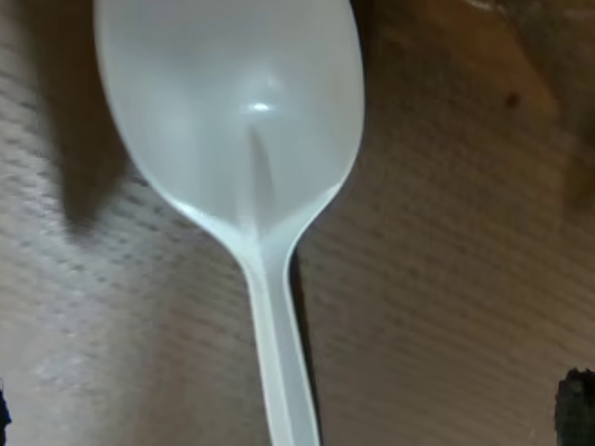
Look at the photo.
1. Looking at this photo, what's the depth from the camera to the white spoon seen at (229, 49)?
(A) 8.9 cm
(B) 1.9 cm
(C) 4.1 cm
(A) 8.9 cm
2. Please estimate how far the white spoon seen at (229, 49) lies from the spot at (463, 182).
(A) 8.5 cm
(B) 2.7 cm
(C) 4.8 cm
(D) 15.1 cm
(C) 4.8 cm
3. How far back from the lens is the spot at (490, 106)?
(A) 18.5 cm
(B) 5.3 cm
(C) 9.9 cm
(C) 9.9 cm
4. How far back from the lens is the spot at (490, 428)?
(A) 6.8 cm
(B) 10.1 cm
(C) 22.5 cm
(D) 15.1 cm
(D) 15.1 cm
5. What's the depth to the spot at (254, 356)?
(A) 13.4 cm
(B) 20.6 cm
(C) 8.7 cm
(A) 13.4 cm
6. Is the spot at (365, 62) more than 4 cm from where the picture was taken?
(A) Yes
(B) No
(A) Yes
